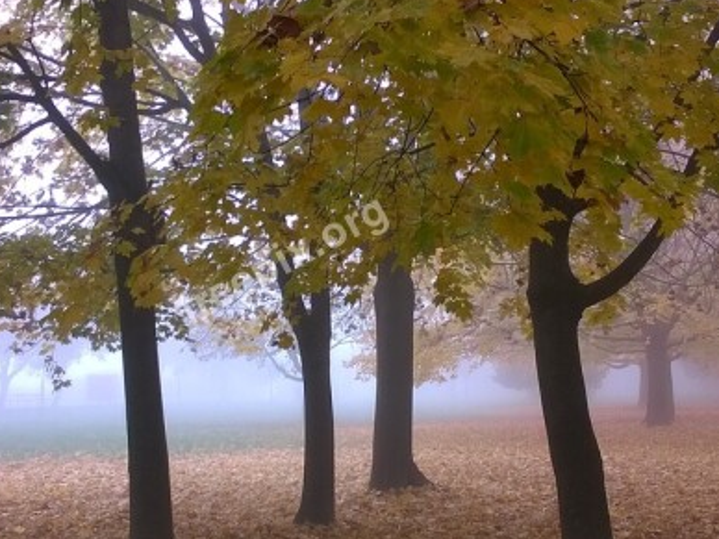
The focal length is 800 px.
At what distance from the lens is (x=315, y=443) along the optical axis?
11.2 meters

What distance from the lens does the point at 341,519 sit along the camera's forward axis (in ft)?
37.5

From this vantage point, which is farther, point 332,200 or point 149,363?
point 149,363

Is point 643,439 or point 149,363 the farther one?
point 643,439

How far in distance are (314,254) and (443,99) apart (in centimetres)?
448

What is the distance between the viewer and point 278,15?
353cm

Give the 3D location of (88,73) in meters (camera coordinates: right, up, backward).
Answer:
(-2.23, 1.60, -6.60)

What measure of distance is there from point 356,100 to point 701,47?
3323mm

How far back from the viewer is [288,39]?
330 cm

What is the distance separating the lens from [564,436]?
296 inches

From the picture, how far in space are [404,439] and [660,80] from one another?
986cm

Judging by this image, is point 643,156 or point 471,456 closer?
point 643,156

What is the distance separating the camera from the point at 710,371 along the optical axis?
148 ft

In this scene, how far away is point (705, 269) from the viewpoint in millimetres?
23216

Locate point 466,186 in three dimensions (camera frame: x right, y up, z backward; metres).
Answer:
(0.60, 0.46, -4.58)

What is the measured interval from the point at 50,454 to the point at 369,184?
2343 cm

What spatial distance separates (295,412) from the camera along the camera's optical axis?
5598 centimetres

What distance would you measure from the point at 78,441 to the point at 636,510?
86.4 feet

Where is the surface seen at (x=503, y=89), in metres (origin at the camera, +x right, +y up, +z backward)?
(0.51, 0.64, -2.95)

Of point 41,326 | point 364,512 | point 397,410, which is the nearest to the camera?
point 41,326

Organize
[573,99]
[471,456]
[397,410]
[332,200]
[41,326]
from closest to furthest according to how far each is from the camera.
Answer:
[573,99] → [332,200] → [41,326] → [397,410] → [471,456]

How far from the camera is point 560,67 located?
12.9ft

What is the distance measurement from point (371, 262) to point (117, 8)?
418 cm
